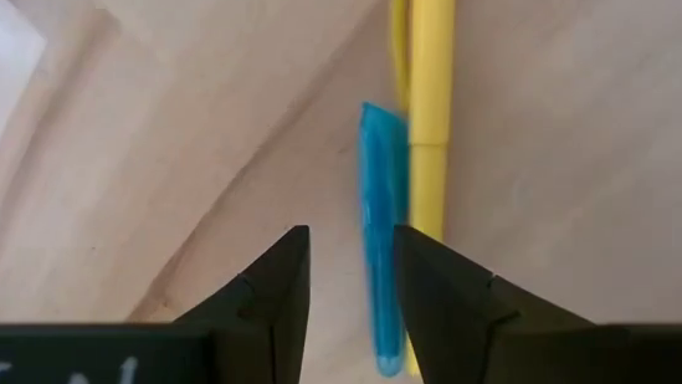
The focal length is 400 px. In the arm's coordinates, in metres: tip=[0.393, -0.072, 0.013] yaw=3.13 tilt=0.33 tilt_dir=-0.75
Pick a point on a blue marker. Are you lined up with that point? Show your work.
Blue marker: at (379, 235)
Spot straight below the gripper: (364, 227)
Gap right in the picture ≈ 0.005 m
Gap up in the picture ≈ -0.002 m
Picture right, in the arm's axes = (cos(yaw), sin(yaw)) = (cos(3.13), sin(3.13)) = (-1.000, 0.012)
Picture up, in the arm's axes = (-sin(yaw), cos(yaw)) = (-0.012, -1.000)
Move = gap right × picture right + gap up × picture up = 0.005 × (-1.000, 0.012) + (-0.002) × (-0.012, -1.000) = (-0.005, 0.002) m
Goal = tip + move = (0.393, -0.072) + (-0.005, 0.002) = (0.388, -0.070) m
Distance to move = √((-0.005)² + 0.002²) = 0.005 m
Lined up (within 0.02 m)? 0.005 < 0.02, so yes
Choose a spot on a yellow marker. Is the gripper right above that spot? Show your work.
Yellow marker: at (429, 111)
Spot straight below the gripper: (364, 227)
Gap right in the picture ≈ 0.019 m
Gap up in the picture ≈ 0.036 m
Picture right, in the arm's axes = (cos(yaw), sin(yaw)) = (cos(3.13), sin(3.13)) = (-1.000, 0.012)
Picture up, in the arm's axes = (-sin(yaw), cos(yaw)) = (-0.012, -1.000)
Move = gap right × picture right + gap up × picture up = 0.019 × (-1.000, 0.012) + 0.036 × (-0.012, -1.000) = (-0.019, -0.036) m
Goal = tip + move = (0.393, -0.072) + (-0.019, -0.036) = (0.374, -0.108) m
Distance to move = √((-0.019)² + (-0.036)²) = 0.041 m
Lined up (within 0.02 m)? 0.041 ≥ 0.02, so no
